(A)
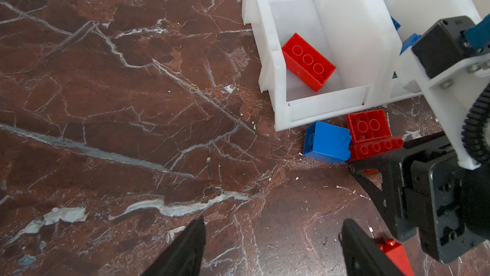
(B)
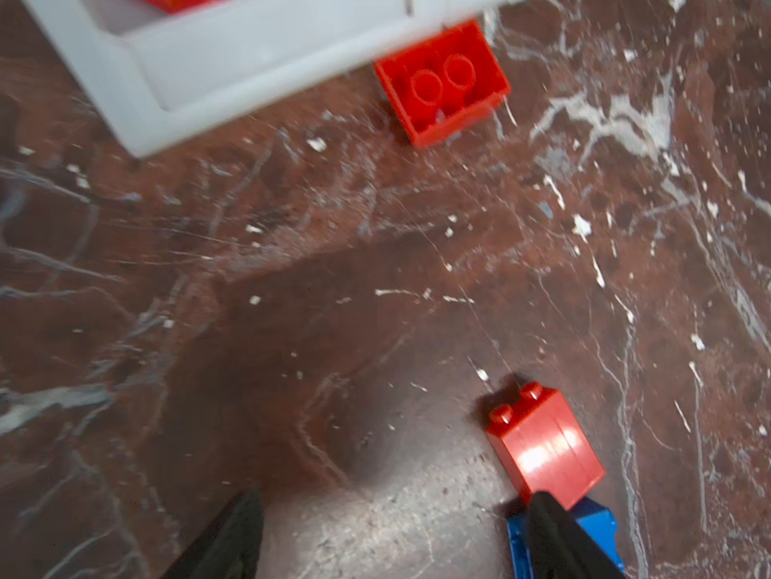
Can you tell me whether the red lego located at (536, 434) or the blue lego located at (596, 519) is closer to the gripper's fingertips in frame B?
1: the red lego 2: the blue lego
1
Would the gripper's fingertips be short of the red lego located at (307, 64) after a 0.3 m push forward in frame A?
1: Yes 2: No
2
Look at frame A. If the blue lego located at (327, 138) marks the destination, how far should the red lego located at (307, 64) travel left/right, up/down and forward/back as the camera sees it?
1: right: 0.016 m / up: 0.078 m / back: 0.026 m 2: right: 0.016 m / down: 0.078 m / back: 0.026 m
2
